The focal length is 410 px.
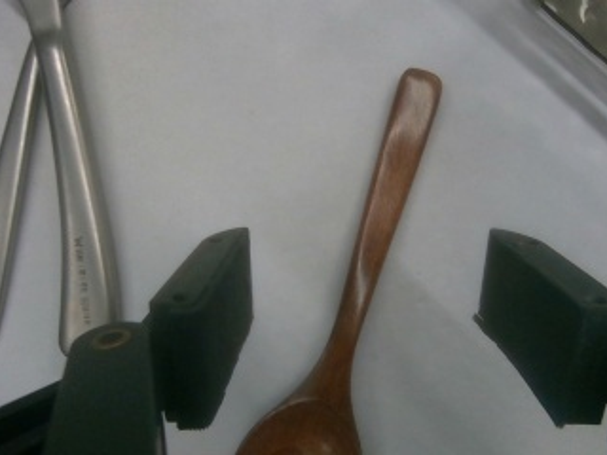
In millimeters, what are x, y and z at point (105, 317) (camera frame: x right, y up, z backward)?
(-64, -29, -138)

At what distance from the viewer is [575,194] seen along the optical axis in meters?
0.14

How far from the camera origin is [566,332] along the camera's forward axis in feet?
0.22

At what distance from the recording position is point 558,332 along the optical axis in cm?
7.0

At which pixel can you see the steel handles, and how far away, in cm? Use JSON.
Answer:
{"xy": [71, 190], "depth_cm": 14.4}

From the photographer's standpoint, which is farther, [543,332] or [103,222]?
[103,222]

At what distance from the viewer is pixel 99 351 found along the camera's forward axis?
64mm

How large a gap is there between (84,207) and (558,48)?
18.4cm

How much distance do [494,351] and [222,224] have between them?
0.10 metres

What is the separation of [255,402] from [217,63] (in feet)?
0.40

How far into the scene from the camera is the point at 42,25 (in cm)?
15.2

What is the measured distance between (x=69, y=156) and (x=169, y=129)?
0.112 feet

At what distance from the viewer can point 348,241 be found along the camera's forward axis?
144 millimetres

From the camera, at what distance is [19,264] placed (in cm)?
14.7

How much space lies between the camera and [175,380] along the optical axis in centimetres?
7.0

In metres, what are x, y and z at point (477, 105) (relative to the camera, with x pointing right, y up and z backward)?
(0.065, 0.046, -0.150)

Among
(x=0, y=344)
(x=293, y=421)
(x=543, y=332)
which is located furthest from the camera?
(x=0, y=344)

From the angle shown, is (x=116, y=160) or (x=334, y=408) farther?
(x=116, y=160)
